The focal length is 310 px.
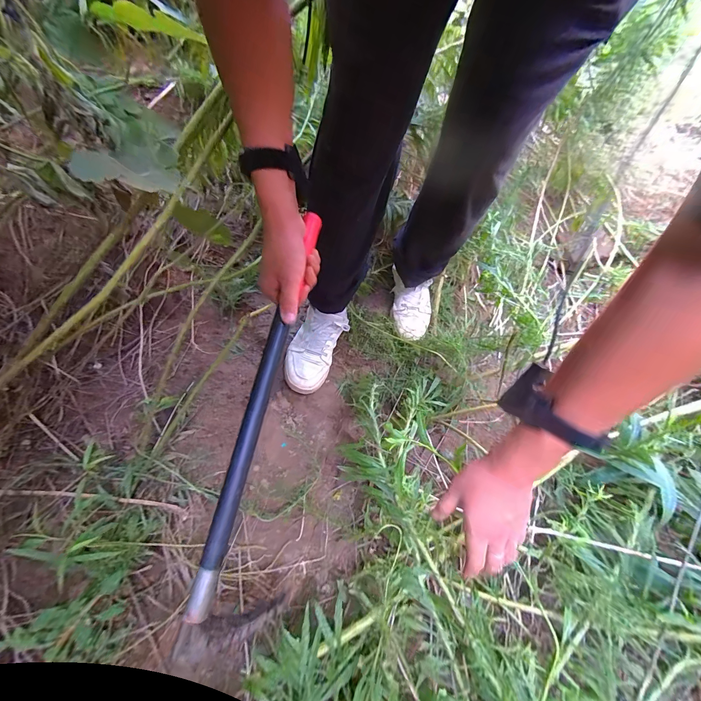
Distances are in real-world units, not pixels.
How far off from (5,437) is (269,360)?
0.67 meters

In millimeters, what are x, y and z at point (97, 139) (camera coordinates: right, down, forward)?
(-366, -304, 440)

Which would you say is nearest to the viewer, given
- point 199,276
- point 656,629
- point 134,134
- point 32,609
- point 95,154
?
point 656,629

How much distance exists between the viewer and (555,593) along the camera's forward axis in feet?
1.31

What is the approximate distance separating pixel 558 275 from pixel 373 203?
64.0cm

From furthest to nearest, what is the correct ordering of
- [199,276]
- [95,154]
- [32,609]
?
[199,276]
[32,609]
[95,154]

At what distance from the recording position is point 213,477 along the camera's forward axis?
0.62 meters

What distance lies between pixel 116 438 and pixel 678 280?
882 mm

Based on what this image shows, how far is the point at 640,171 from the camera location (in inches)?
42.13

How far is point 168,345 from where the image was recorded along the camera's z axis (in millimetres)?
736

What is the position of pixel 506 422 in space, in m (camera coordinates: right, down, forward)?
(0.372, 0.172, 0.730)

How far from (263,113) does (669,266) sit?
0.39 m

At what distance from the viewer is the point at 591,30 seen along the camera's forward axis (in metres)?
0.32

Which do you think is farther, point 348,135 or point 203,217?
point 203,217

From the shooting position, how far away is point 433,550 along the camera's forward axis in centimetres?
44.6

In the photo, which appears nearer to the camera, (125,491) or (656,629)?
(656,629)

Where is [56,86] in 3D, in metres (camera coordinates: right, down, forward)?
(-0.383, -0.345, 0.398)

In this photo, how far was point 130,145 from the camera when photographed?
489 millimetres

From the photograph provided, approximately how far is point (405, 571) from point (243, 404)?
450mm

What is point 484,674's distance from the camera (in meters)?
0.37

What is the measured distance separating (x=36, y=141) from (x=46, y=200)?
0.12 meters

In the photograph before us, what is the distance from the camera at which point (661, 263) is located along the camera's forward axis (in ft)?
0.72
